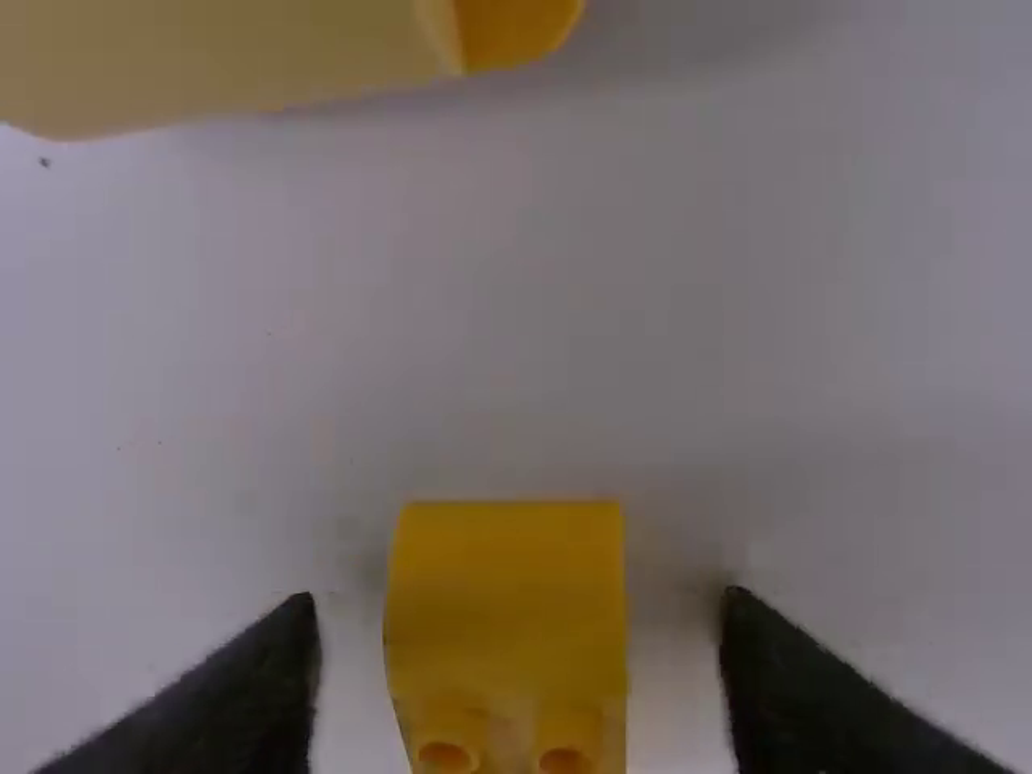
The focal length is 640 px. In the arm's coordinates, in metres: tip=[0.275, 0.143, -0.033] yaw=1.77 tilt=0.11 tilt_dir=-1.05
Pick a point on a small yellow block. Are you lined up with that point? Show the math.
Small yellow block: at (503, 599)
Where the gripper would land: (522, 626)
Offset right in the image ≈ -0.002 m
Offset up in the image ≈ 0.016 m
Image right, in the arm's axes = (cos(yaw), sin(yaw)) = (cos(1.77), sin(1.77)) = (-0.198, 0.980)
Image up, in the arm's axes = (-sin(yaw), cos(yaw)) = (-0.980, -0.198)
Move = offset right × image right + offset up × image up = -0.002 × (-0.198, 0.980) + 0.016 × (-0.980, -0.198) = (-0.015, -0.005) m
New position = tip + move = (0.275, 0.143) + (-0.015, -0.005) = (0.260, 0.138) m
Length of the move = √((-0.015)² + (-0.005)²) = 0.016 m
Lined up (within 0.02 m)? 0.016 < 0.02, so yes
